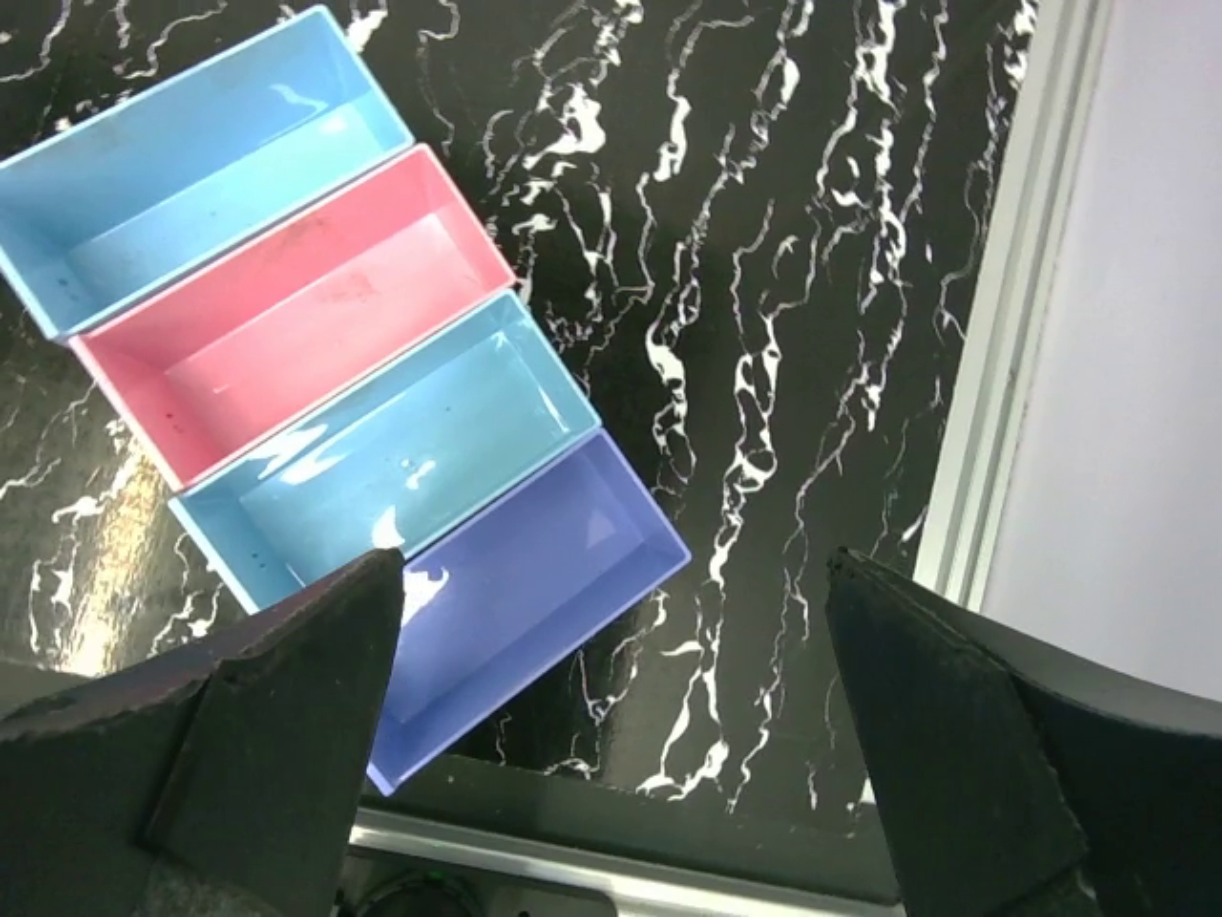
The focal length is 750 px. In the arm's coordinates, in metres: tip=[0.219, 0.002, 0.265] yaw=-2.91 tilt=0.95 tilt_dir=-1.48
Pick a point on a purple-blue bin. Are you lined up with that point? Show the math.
Purple-blue bin: at (554, 562)
Where the gripper would land if it went straight down: (524, 537)
Error right in the image ≈ 0.016 m
Error up in the image ≈ -0.014 m
Image right, in the arm's axes = (cos(yaw), sin(yaw)) = (cos(-2.91), sin(-2.91)) = (-0.973, -0.230)
Image up, in the arm's axes = (-sin(yaw), cos(yaw)) = (0.230, -0.973)
Move = error right × image right + error up × image up = 0.016 × (-0.973, -0.230) + (-0.014) × (0.230, -0.973) = (-0.019, 0.010) m
Target = tip + move = (0.219, 0.002) + (-0.019, 0.010) = (0.200, 0.012) m
Distance to move = √((-0.019)² + 0.010²) = 0.021 m
Lined up (within 0.02 m)? 0.021 ≥ 0.02, so no
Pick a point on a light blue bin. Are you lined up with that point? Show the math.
Light blue bin: at (155, 186)
Where the gripper would land if it went straight down: (524, 537)
Error right in the image ≈ -0.180 m
Error up in the image ≈ 0.171 m
Image right, in the arm's axes = (cos(yaw), sin(yaw)) = (cos(-2.91), sin(-2.91)) = (-0.973, -0.230)
Image up, in the arm's axes = (-sin(yaw), cos(yaw)) = (0.230, -0.973)
Move = error right × image right + error up × image up = -0.180 × (-0.973, -0.230) + 0.171 × (0.230, -0.973) = (0.214, -0.125) m
Target = tip + move = (0.219, 0.002) + (0.214, -0.125) = (0.433, -0.123) m
Distance to move = √(0.214² + (-0.125)²) = 0.248 m
Lined up (within 0.02 m)? 0.248 ≥ 0.02, so no
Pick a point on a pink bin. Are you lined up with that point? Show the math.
Pink bin: at (218, 362)
Where the gripper would land if it went straight down: (524, 537)
Error right in the image ≈ -0.154 m
Error up in the image ≈ 0.089 m
Image right, in the arm's axes = (cos(yaw), sin(yaw)) = (cos(-2.91), sin(-2.91)) = (-0.973, -0.230)
Image up, in the arm's axes = (-sin(yaw), cos(yaw)) = (0.230, -0.973)
Move = error right × image right + error up × image up = -0.154 × (-0.973, -0.230) + 0.089 × (0.230, -0.973) = (0.170, -0.051) m
Target = tip + move = (0.219, 0.002) + (0.170, -0.051) = (0.389, -0.049) m
Distance to move = √(0.170² + (-0.051)²) = 0.177 m
Lined up (within 0.02 m)? 0.177 ≥ 0.02, so no
